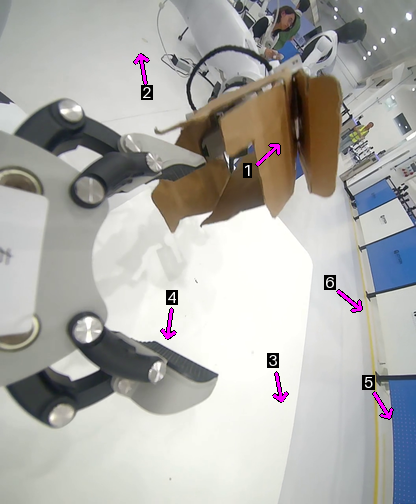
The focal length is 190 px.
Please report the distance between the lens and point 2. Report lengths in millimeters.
1717 mm
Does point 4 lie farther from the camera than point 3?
No
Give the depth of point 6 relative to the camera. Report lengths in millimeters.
2964 mm
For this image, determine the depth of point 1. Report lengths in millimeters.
127 mm
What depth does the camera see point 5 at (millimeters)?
2281 mm
